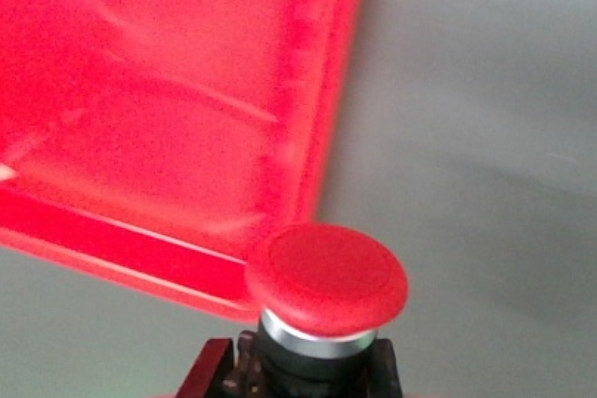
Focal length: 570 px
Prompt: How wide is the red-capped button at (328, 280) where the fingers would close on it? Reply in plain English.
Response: The breadth of the red-capped button at (328, 280) is about 3.7 centimetres.

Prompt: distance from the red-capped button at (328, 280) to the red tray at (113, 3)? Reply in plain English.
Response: The straight-line distance between the red-capped button at (328, 280) and the red tray at (113, 3) is 25.2 centimetres.

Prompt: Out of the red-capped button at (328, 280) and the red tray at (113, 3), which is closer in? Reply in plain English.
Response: In the comparison between the red-capped button at (328, 280) and the red tray at (113, 3), the closer to the camera is the red-capped button.

